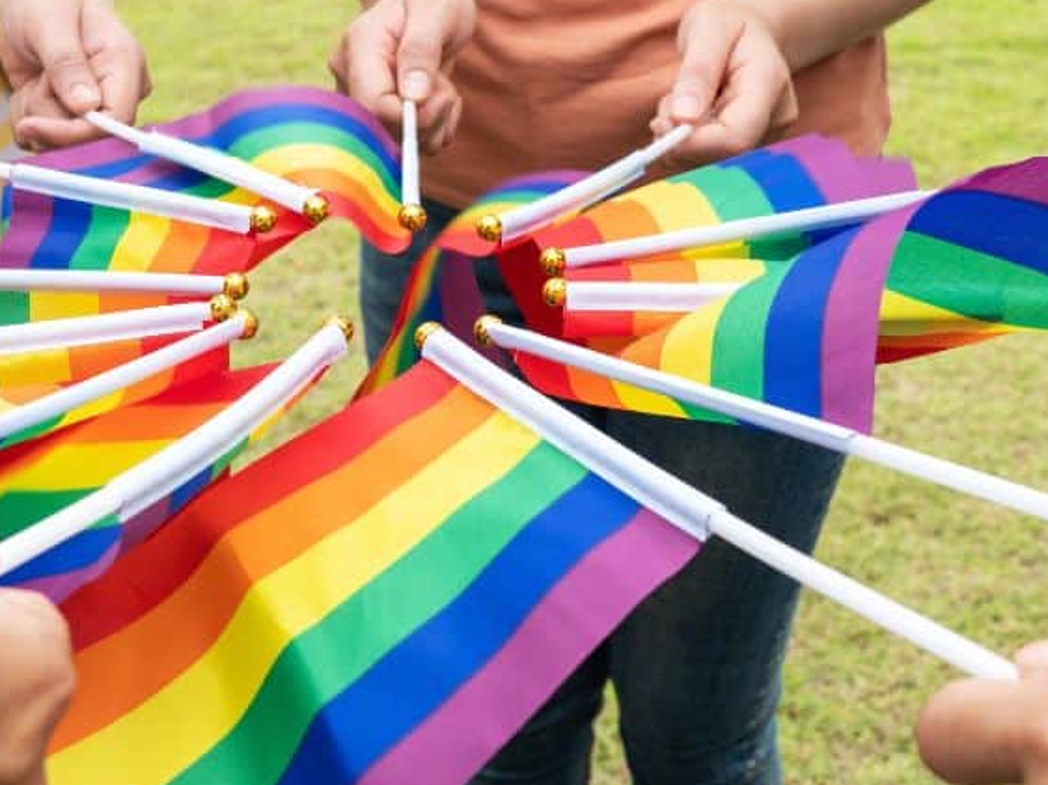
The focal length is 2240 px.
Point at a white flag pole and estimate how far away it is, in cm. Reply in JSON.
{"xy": [702, 506], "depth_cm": 56.9}
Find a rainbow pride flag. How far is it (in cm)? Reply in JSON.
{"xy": [301, 702], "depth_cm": 56.4}
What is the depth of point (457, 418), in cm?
62.1
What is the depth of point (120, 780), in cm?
55.9
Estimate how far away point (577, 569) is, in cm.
57.7
